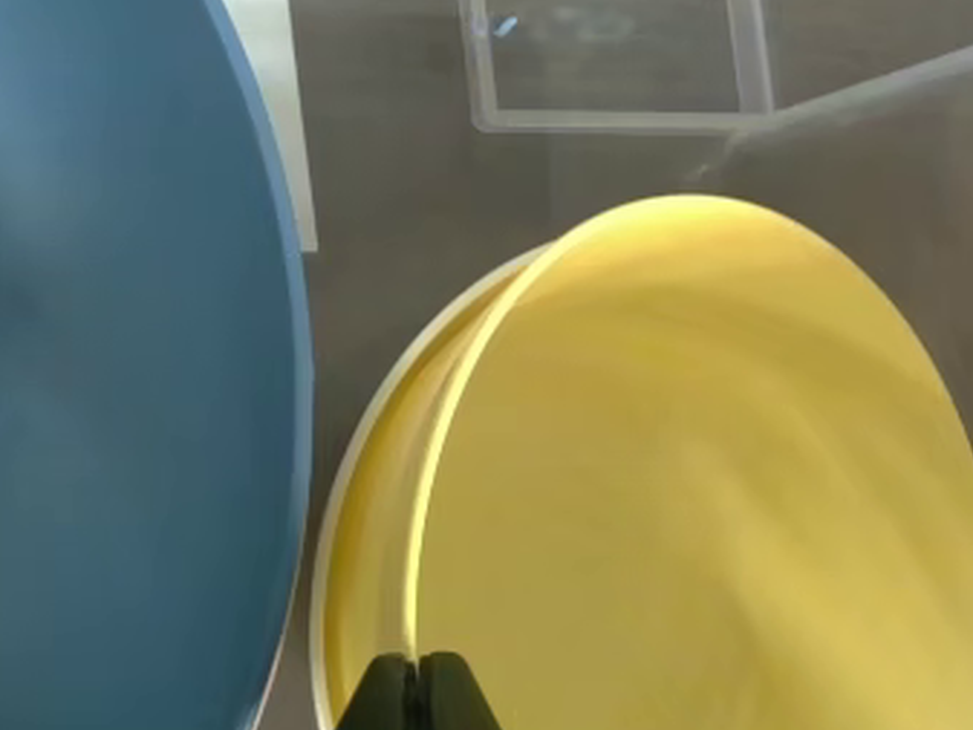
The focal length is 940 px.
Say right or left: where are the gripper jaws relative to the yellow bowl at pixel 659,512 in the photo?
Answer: left
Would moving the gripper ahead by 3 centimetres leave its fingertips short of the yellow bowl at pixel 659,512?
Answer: Yes
